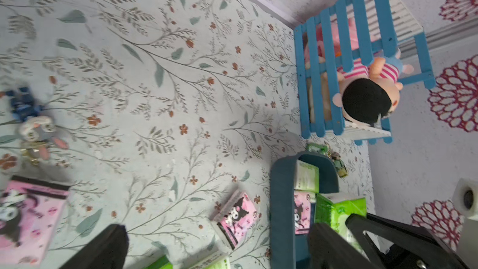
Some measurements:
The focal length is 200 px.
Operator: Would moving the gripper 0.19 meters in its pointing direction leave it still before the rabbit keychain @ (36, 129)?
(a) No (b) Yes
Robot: (a)
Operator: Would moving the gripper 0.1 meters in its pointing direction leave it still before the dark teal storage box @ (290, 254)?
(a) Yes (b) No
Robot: (a)
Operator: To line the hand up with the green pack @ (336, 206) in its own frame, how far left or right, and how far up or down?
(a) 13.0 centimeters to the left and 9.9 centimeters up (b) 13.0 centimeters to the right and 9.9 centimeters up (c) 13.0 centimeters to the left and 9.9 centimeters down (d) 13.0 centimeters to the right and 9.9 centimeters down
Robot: (d)
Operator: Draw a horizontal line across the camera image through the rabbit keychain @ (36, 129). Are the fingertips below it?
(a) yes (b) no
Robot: (a)
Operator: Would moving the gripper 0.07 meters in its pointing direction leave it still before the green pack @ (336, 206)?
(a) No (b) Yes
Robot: (b)
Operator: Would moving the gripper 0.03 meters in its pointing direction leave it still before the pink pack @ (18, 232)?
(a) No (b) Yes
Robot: (b)
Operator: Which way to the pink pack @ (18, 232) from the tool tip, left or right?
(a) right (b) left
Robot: (b)
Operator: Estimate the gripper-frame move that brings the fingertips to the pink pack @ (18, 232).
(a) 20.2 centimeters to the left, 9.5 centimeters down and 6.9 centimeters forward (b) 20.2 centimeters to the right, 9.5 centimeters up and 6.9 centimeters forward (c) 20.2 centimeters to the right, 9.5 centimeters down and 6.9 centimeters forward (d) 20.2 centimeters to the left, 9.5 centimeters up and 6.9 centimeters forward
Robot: (a)
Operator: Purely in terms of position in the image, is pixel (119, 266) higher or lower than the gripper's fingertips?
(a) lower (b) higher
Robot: (a)
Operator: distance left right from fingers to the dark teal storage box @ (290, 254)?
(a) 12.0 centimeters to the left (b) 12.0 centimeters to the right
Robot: (b)
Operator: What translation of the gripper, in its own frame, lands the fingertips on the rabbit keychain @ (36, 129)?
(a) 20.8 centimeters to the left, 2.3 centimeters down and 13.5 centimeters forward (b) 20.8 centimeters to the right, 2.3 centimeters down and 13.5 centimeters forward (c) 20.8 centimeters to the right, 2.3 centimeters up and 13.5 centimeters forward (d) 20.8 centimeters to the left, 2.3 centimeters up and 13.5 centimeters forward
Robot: (a)
